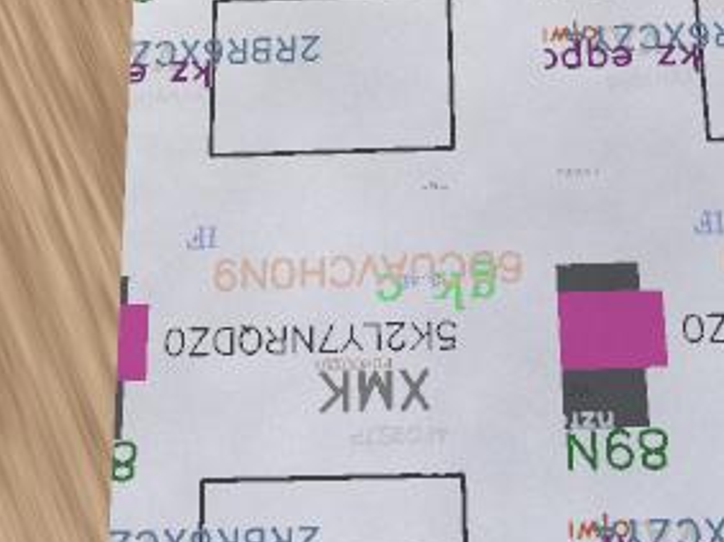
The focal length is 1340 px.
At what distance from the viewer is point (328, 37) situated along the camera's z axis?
256 mm

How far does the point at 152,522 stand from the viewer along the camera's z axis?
0.766 feet

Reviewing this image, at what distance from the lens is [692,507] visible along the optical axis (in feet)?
0.746

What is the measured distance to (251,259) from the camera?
24.5cm

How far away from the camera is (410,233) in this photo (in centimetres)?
24.4
